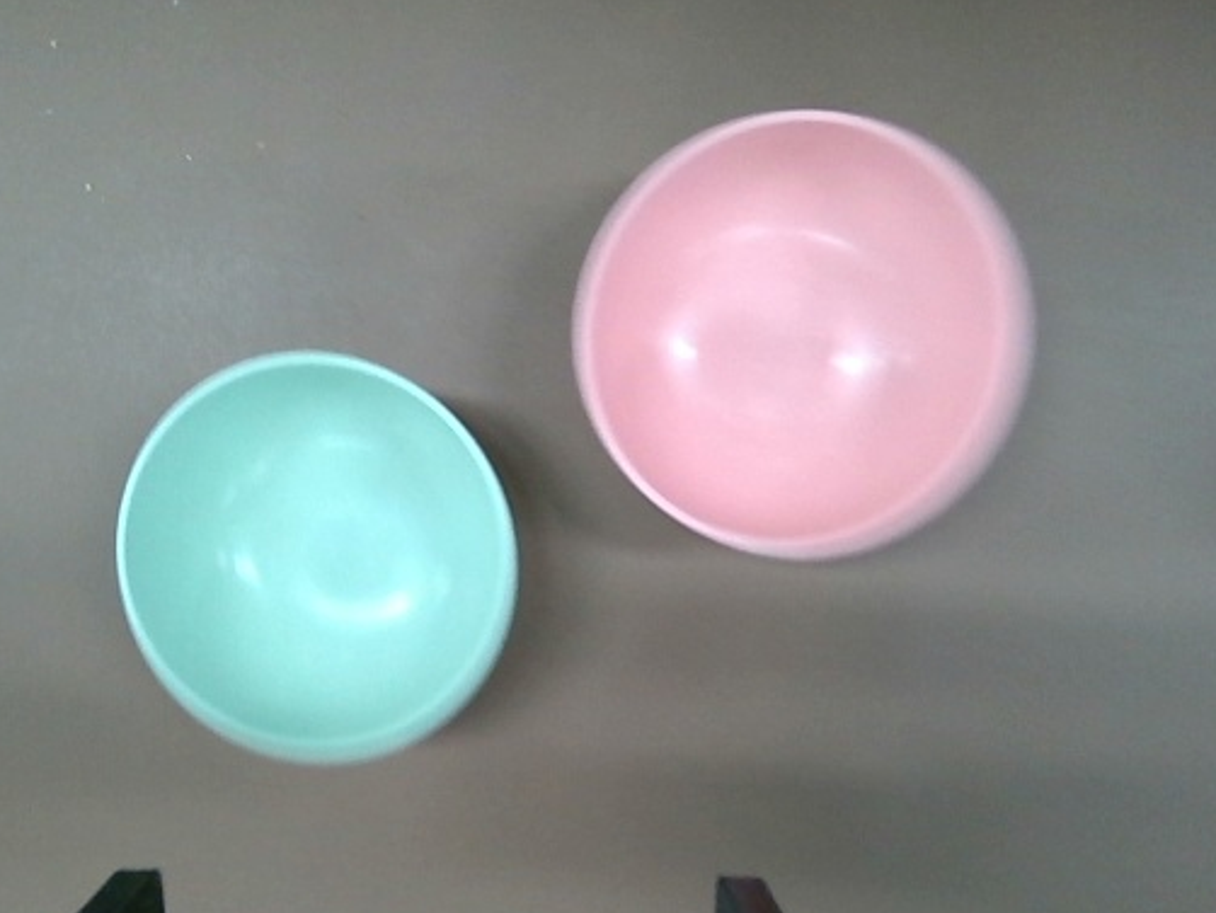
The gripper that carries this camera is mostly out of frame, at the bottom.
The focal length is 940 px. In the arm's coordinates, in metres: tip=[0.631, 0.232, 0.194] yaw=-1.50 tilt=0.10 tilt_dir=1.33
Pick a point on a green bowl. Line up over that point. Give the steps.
Green bowl: at (316, 555)
Going straight down, the gripper lands at: (529, 664)
Error right in the picture ≈ -0.081 m
Error up in the picture ≈ 0.045 m
Picture right, in the arm's axes = (cos(yaw), sin(yaw)) = (cos(-1.50), sin(-1.50)) = (0.071, -0.997)
Picture up, in the arm's axes = (-sin(yaw), cos(yaw)) = (0.997, 0.071)
Move = error right × picture right + error up × picture up = -0.081 × (0.071, -0.997) + 0.045 × (0.997, 0.071) = (0.039, 0.084) m
Target = tip + move = (0.631, 0.232) + (0.039, 0.084) = (0.670, 0.316) m
Length of the move = √(0.039² + 0.084²) = 0.093 m
Lined up before moving (within 0.02 m)? 0.093 ≥ 0.02, so no
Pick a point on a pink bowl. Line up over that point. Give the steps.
Pink bowl: at (800, 332)
Going straight down, the gripper lands at: (529, 664)
Error right in the picture ≈ 0.099 m
Error up in the picture ≈ 0.123 m
Picture right, in the arm's axes = (cos(yaw), sin(yaw)) = (cos(-1.50), sin(-1.50)) = (0.071, -0.997)
Picture up, in the arm's axes = (-sin(yaw), cos(yaw)) = (0.997, 0.071)
Move = error right × picture right + error up × picture up = 0.099 × (0.071, -0.997) + 0.123 × (0.997, 0.071) = (0.130, -0.090) m
Target = tip + move = (0.631, 0.232) + (0.130, -0.090) = (0.761, 0.142) m
Length of the move = √(0.130² + (-0.090)²) = 0.158 m
Lined up before moving (within 0.02 m)? 0.158 ≥ 0.02, so no
